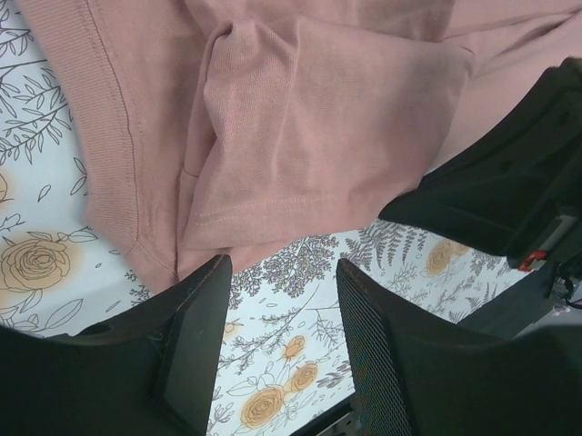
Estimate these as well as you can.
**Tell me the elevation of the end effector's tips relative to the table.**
6.9 centimeters

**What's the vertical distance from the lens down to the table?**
18.0 centimeters

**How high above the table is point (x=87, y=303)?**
0.0 centimeters

